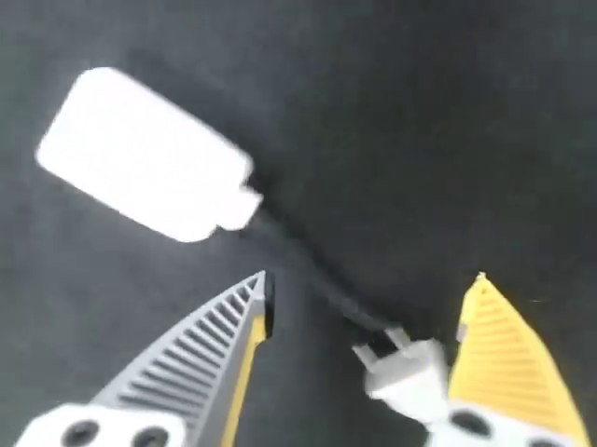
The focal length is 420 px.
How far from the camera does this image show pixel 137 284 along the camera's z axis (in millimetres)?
144

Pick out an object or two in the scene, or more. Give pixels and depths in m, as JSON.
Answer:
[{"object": "socket", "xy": [141, 154], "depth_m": 0.116}]

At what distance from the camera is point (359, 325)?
0.148 m

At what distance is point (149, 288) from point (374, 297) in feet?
0.253

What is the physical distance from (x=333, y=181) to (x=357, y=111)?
23 mm

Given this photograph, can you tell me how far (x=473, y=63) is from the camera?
13.2 centimetres

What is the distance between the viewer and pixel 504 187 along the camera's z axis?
0.459ft

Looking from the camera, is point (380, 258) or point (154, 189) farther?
point (380, 258)

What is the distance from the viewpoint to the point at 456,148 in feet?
0.450

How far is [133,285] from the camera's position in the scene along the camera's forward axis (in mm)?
144

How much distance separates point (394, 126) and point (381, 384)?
81 millimetres

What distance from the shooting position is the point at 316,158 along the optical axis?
13.7 centimetres

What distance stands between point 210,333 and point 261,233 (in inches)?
1.76

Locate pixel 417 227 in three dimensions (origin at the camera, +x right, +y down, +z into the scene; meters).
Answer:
(0.043, 0.002, 0.142)

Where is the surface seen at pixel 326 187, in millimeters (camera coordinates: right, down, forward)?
(12, -11, 139)

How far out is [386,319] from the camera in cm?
14.8

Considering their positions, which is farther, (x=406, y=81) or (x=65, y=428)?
(x=406, y=81)

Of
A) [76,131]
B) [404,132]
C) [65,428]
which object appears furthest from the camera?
[404,132]
